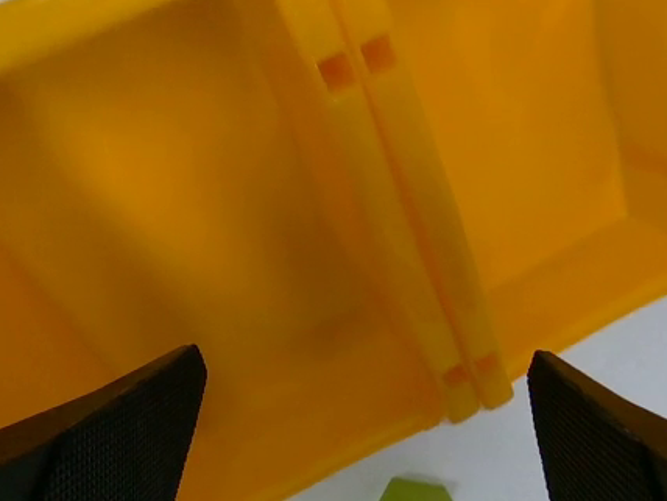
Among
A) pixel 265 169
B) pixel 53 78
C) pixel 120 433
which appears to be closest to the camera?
pixel 120 433

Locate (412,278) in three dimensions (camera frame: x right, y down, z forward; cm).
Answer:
(2.0, 0.7, 15.3)

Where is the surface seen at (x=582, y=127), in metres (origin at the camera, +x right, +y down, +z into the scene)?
(0.098, -0.049, 0.235)

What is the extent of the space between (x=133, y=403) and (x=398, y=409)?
0.12 meters

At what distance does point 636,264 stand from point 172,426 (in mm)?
177

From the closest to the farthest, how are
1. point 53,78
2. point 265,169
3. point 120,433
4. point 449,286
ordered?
point 120,433, point 449,286, point 53,78, point 265,169

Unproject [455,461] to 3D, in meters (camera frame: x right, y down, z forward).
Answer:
(0.059, 0.102, 0.285)

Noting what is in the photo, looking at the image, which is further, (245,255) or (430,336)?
(245,255)

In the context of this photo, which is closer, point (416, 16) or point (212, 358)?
point (416, 16)

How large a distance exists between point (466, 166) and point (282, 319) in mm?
90

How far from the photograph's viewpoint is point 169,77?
195 mm

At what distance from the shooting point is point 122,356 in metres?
0.22

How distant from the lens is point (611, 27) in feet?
0.70

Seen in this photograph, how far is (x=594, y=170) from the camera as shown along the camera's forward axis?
0.24 meters

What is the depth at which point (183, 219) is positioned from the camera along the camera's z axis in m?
0.21

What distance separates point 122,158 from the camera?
20.0cm

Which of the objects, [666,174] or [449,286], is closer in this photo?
[449,286]

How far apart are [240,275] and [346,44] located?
110mm

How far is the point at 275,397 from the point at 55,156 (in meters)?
0.11

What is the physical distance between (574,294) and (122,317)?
17.2 cm

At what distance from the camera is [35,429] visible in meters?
0.10

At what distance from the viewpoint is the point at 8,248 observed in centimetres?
19.9

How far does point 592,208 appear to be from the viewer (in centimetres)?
24.7
